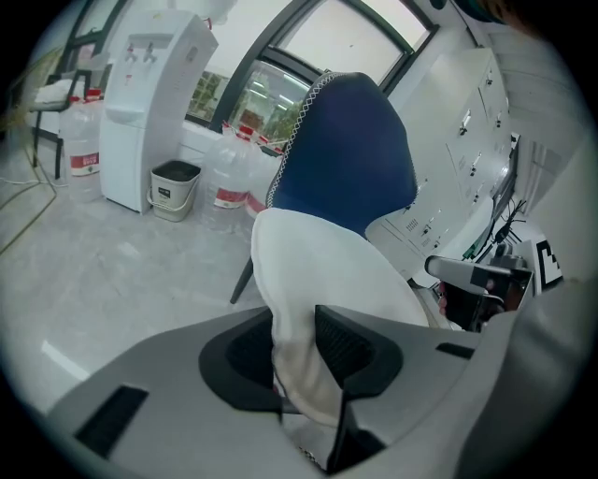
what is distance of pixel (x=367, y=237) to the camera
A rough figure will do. It's 66 centimeters away.
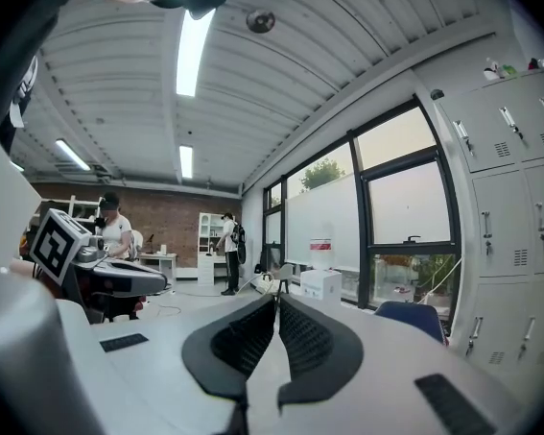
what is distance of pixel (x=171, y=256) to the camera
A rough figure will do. It's 322 centimeters away.
